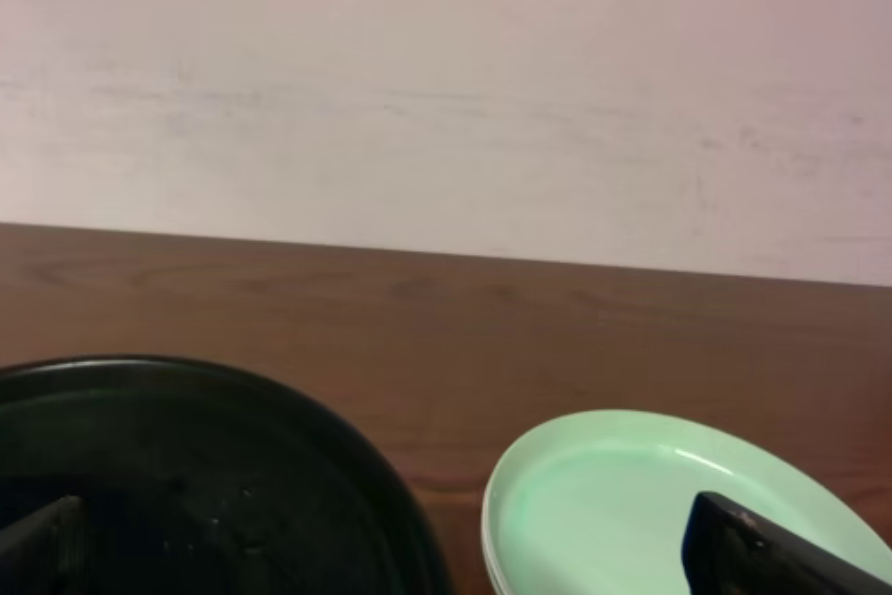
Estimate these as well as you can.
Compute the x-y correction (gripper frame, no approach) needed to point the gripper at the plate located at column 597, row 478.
4.7 in right; 5.6 in down.
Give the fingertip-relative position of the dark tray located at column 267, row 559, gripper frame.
2.1 in left; 5.7 in down; 5.5 in forward.
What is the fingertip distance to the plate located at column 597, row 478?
10.6 in.
